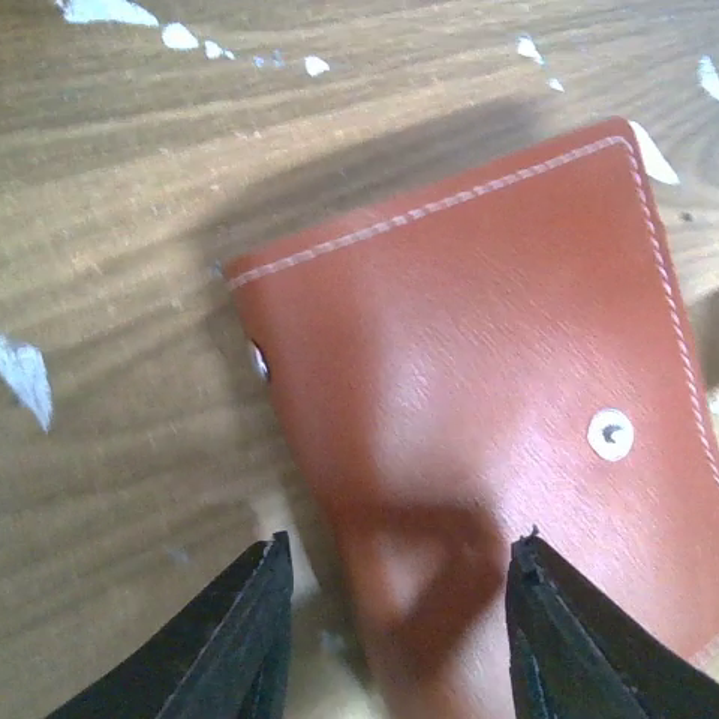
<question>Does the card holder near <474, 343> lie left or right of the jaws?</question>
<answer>For the card holder near <474, 343>, it's right.</answer>
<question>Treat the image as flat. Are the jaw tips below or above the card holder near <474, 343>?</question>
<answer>In the image, the jaw tips are below the card holder near <474, 343>.</answer>
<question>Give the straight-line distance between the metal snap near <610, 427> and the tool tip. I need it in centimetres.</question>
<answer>Something like 4.5 centimetres.</answer>
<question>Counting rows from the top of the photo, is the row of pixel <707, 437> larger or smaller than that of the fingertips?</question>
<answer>The row number is smaller for pixel <707, 437>.</answer>
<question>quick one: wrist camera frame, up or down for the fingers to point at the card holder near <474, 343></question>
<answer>The answer is up.</answer>
